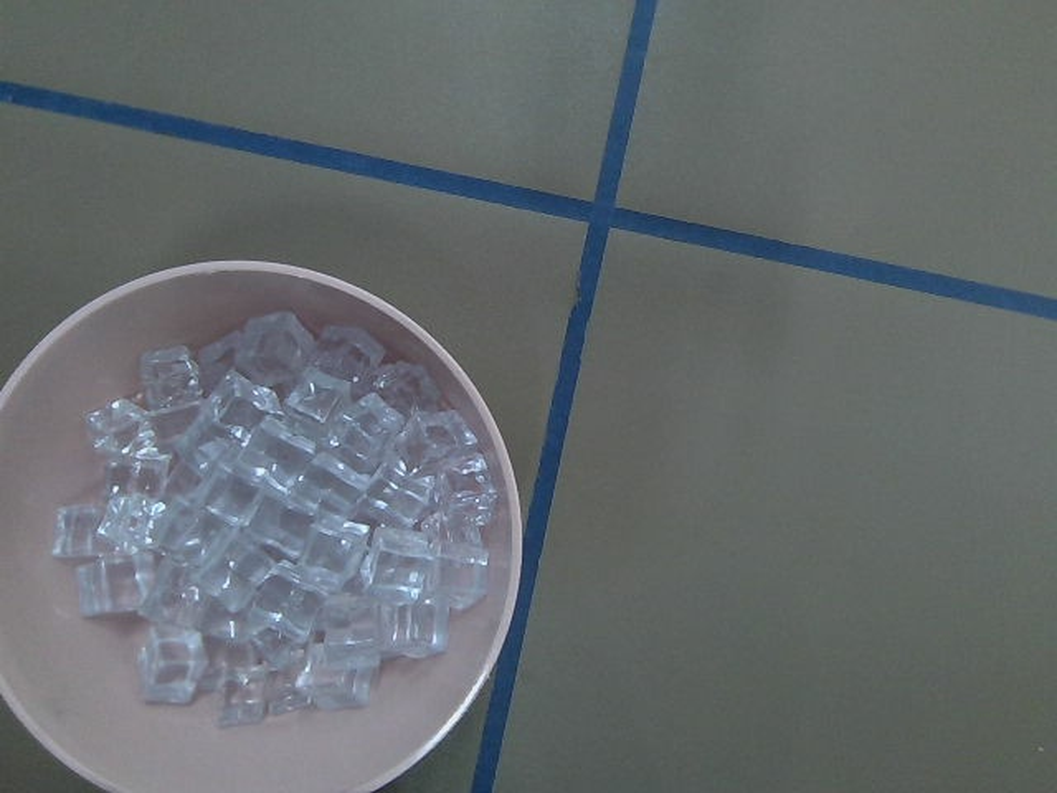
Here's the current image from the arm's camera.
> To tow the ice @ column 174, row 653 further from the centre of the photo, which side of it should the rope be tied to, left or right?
left
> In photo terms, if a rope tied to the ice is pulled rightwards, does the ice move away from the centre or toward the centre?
toward the centre
